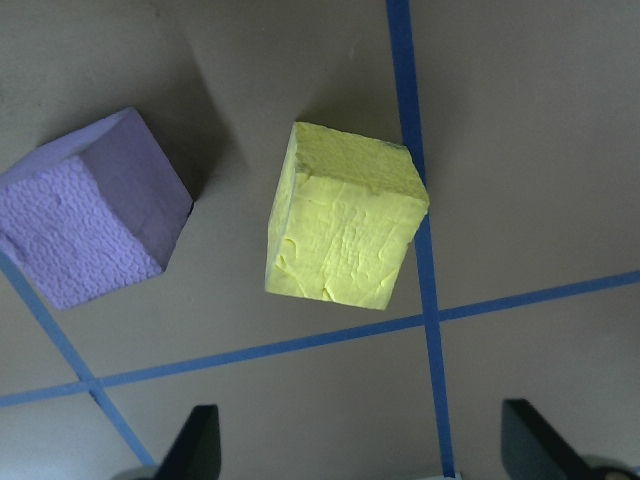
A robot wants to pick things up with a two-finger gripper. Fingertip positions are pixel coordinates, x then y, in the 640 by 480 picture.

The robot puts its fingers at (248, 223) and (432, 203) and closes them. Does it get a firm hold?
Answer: Yes

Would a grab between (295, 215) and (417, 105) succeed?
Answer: No

